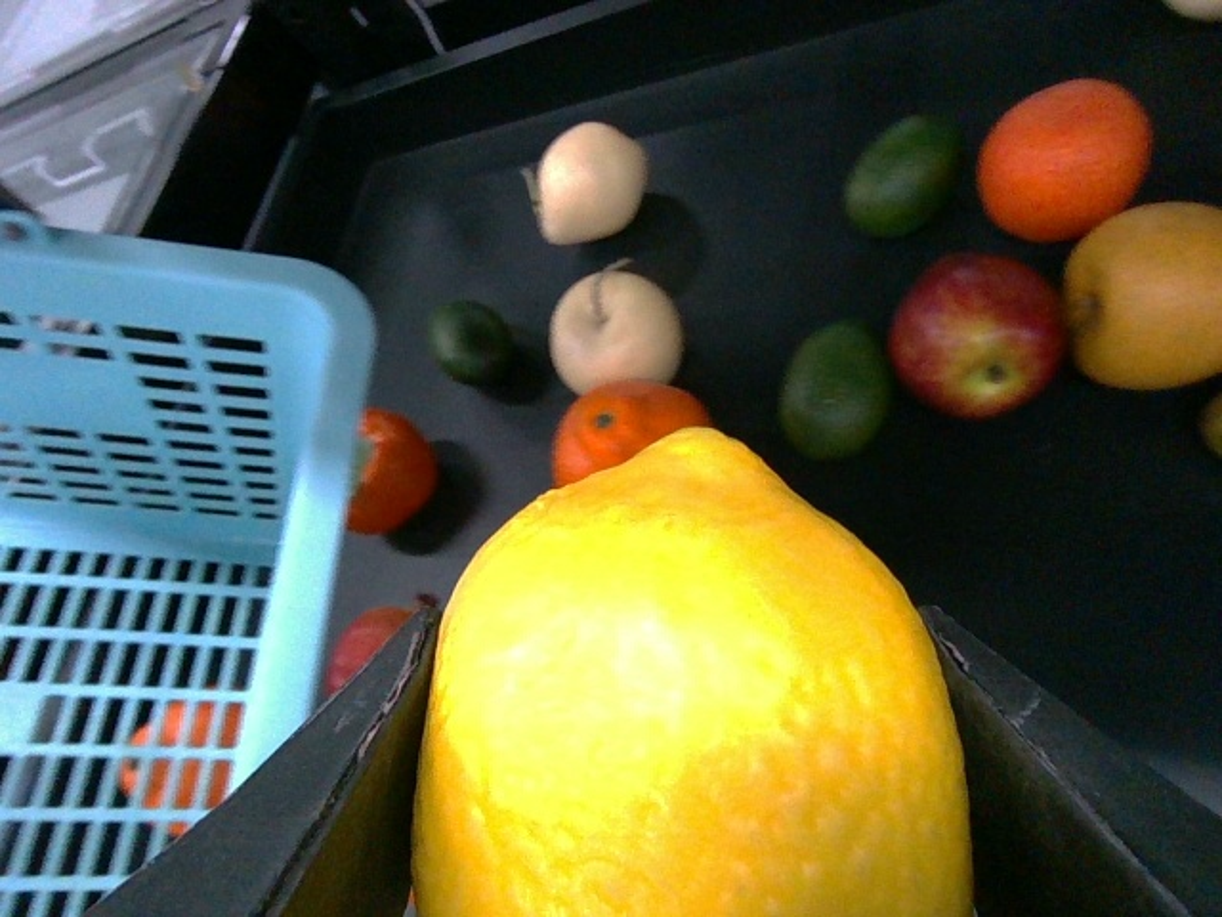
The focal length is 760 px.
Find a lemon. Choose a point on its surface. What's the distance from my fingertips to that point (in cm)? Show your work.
Where the fingertips would meet: at (670, 639), depth: about 10.0 cm
Lemon: at (699, 690), depth: about 6.7 cm
Forward = object depth - fingertip depth = 6.7 - 10.0 = -3.3 cm
Right of the fingertips: about 0.0 cm
Down from the fingertips: about -0.3 cm
Total distance = sqrt(forward^2 + right^2 + down^2) = sqrt((-3.3)^2 + 0.0^2 + (-0.3)^2) = 3.3 cm
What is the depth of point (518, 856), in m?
0.07
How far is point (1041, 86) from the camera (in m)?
0.47
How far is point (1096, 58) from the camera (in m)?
0.46
